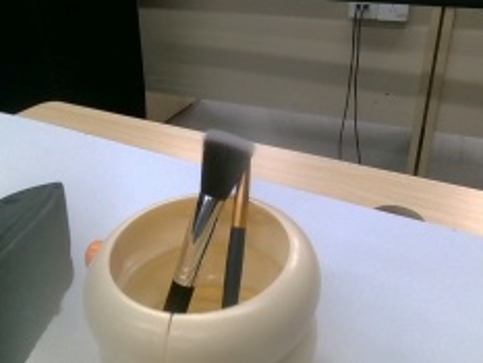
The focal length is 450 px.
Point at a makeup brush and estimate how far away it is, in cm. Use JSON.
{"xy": [229, 150], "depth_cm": 20.8}
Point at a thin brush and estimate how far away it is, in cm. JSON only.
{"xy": [241, 202], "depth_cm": 22.1}
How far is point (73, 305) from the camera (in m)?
0.30
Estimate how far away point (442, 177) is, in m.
1.57
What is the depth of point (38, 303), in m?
0.08
